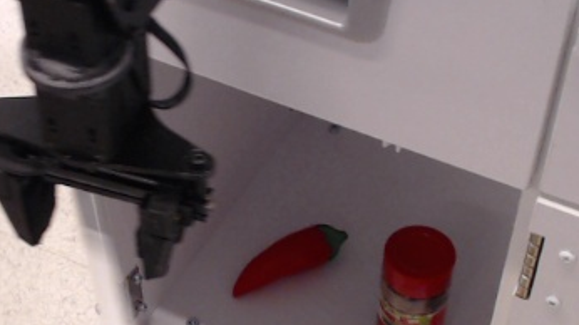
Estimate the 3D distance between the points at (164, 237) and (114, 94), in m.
0.065
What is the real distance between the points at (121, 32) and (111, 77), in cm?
1.7
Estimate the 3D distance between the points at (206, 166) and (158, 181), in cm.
2.2
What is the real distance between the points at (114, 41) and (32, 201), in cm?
10.3
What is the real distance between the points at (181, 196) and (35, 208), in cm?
7.3
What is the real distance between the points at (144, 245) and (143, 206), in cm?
2.4
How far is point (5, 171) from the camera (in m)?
0.408
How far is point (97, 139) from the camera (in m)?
0.381
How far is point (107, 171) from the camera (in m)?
0.411
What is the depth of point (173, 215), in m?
0.398
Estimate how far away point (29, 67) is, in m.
0.358
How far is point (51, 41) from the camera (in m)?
0.350
